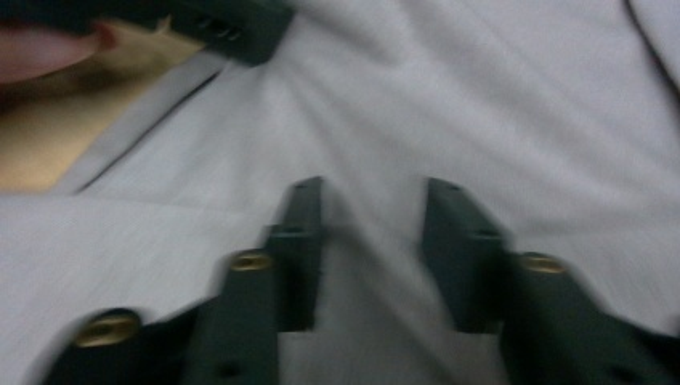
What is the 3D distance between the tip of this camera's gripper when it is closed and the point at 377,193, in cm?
0.8

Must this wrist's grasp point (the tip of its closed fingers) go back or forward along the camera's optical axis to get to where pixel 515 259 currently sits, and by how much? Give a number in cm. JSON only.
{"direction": "back", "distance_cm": 4.2}

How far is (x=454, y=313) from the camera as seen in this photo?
0.265 ft

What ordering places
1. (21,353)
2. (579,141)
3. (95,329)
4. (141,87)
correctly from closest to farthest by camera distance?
(95,329)
(21,353)
(579,141)
(141,87)

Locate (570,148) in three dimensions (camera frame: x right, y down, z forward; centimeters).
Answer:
(7.7, -1.5, 11.6)

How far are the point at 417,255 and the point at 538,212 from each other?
40mm

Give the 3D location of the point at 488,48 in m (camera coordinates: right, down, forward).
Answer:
(0.059, -0.057, 0.138)

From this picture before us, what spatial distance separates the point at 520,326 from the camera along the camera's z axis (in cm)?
6.4

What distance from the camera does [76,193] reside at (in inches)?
4.74

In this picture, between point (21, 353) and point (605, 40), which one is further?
point (605, 40)

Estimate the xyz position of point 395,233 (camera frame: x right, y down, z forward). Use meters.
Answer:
(0.017, 0.013, 0.107)

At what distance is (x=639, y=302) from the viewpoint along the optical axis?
0.09 meters

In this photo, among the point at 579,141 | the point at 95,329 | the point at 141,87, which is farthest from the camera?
the point at 141,87

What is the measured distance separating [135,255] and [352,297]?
67 millimetres

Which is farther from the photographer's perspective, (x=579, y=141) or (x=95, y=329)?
(x=579, y=141)

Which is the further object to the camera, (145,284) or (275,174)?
(275,174)

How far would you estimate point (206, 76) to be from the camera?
0.484 ft

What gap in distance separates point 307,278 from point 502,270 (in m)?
0.04

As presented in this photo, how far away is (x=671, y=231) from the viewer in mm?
97

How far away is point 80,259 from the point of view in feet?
0.34

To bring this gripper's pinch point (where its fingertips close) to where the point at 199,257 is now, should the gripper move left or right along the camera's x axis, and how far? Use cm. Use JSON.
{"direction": "left", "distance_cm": 5.1}

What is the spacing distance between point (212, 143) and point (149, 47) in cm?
6.2

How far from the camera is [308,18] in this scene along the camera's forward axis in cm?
15.7

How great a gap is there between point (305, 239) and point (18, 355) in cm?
8.5

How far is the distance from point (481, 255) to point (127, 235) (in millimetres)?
104

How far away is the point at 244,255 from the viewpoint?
7.1cm

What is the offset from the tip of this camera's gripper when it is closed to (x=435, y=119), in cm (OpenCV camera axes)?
(2.6, -3.3, 1.6)
